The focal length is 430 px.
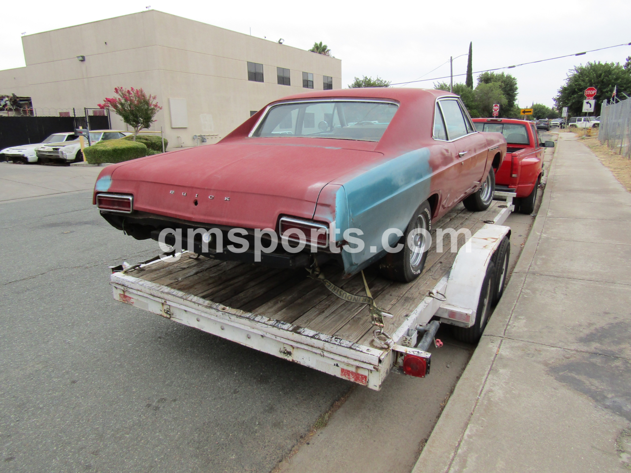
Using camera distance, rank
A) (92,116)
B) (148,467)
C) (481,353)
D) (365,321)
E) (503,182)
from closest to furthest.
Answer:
(148,467)
(365,321)
(481,353)
(503,182)
(92,116)

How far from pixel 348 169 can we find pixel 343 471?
1648 mm

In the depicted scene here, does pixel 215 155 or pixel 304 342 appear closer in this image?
pixel 304 342

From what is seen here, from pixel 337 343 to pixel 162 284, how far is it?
159 cm

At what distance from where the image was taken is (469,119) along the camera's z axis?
5.01 meters

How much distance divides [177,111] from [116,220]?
25.0 metres

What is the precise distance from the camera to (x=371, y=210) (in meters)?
2.50

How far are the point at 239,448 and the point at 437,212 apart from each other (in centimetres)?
241

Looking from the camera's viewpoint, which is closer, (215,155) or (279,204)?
(279,204)

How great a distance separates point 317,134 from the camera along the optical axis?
3.59m

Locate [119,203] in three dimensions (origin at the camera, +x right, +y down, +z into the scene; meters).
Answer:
(-1.33, -0.22, 2.96)

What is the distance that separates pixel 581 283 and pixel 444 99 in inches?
93.1

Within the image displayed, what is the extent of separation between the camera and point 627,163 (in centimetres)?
1475

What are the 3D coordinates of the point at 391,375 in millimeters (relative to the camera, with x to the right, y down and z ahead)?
(566, 1037, 3244)

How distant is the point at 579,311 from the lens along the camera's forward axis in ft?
12.7

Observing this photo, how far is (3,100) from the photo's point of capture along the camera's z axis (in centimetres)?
3114

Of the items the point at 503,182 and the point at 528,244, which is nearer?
the point at 528,244

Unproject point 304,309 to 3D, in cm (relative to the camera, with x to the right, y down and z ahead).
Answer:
(-7, 48, 287)

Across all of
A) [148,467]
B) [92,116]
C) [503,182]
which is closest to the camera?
[148,467]

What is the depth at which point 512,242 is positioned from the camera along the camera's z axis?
6582mm

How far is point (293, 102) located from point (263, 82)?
29.9 meters

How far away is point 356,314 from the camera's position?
277cm

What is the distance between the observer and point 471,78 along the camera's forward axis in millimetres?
61250
